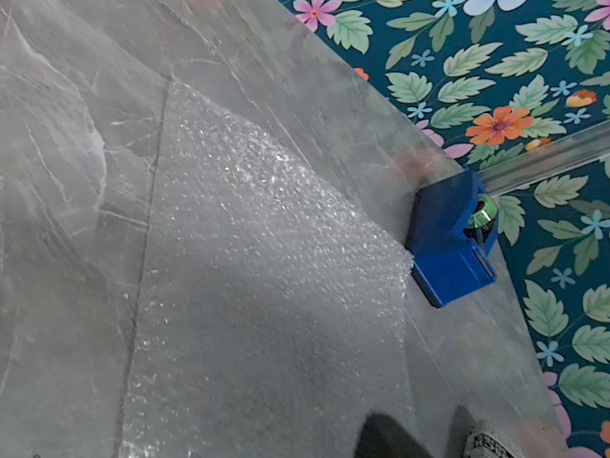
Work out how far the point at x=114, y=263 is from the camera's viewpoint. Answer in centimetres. Roughly 30.2 centimetres from the viewpoint.
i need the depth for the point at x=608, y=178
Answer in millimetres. 943 millimetres from the camera.
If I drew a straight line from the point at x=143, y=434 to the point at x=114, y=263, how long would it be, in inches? Around 3.2 inches.
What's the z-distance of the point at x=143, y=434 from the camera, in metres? About 0.287 metres from the camera.
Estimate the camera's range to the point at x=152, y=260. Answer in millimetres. 328 millimetres.
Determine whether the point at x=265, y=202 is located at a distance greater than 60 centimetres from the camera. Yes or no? No
